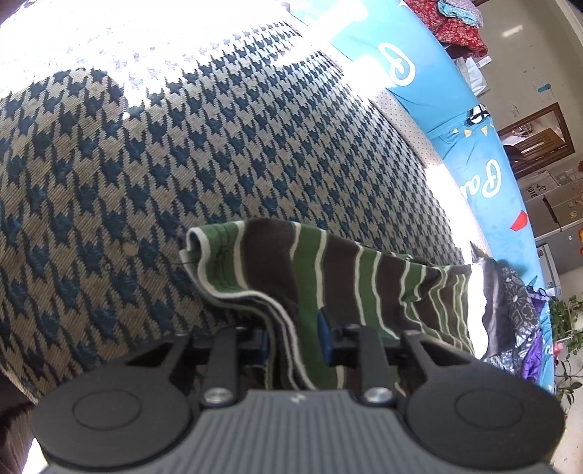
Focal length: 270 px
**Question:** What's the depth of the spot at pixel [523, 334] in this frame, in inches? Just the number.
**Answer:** 18

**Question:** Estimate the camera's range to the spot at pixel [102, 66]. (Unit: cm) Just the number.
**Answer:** 13

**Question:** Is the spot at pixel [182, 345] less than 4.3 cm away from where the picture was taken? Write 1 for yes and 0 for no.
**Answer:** 0

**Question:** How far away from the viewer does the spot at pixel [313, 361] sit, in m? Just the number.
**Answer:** 0.16

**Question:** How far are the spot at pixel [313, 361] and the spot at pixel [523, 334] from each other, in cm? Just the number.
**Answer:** 60

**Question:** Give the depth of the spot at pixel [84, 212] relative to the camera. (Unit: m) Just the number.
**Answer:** 0.11

